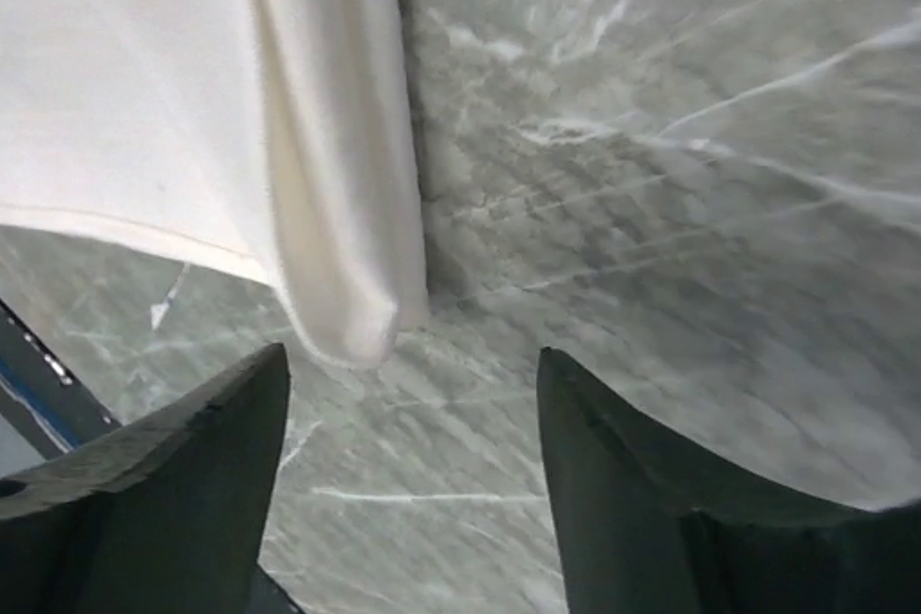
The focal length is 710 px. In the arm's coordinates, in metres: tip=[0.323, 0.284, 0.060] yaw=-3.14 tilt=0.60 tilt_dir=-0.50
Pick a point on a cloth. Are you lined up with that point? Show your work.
Cloth: at (141, 42)
Going straight down, the gripper lands at: (512, 257)
Offset right in the picture ~ -0.117 m
Offset up in the picture ~ 0.040 m
Picture right, in the arm's axes = (cos(yaw), sin(yaw)) = (cos(-3.14), sin(-3.14)) = (-1.000, -0.002)
Picture up, in the arm's axes = (-sin(yaw), cos(yaw)) = (0.002, -1.000)
Move = offset right * picture right + offset up * picture up = -0.117 * (-1.000, -0.002) + 0.040 * (0.002, -1.000) = (0.117, -0.040) m
Goal = tip + move = (0.323, 0.284) + (0.117, -0.040) = (0.440, 0.244) m
Length of the move = sqrt(0.117**2 + (-0.040)**2) = 0.124 m
Lined up (within 0.02 m)? 0.124 >= 0.02, so no
